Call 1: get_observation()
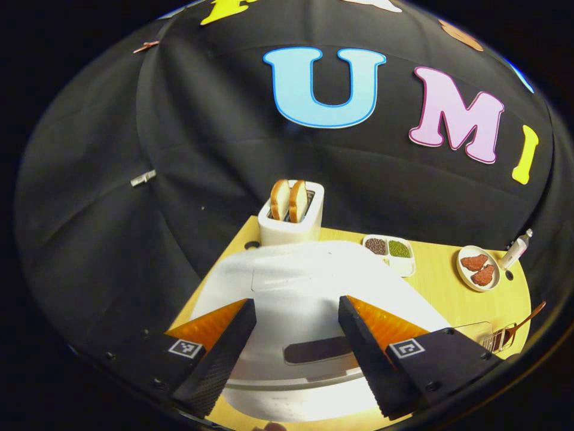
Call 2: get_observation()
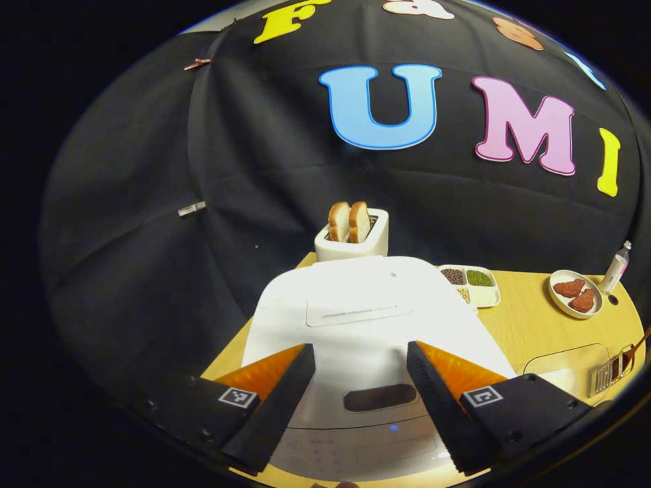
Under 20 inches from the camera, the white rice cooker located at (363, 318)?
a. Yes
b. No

a.

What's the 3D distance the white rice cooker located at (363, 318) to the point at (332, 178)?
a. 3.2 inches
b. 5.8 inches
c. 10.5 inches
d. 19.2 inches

d.

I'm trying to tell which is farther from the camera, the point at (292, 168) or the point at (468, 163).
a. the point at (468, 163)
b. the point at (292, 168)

b.

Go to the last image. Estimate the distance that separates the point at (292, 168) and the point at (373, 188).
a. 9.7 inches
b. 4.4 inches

a.

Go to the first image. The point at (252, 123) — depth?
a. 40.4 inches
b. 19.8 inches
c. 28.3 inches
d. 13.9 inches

b.

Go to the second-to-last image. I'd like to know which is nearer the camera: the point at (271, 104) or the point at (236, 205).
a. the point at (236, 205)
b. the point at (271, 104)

b.

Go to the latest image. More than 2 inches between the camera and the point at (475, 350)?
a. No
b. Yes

b.

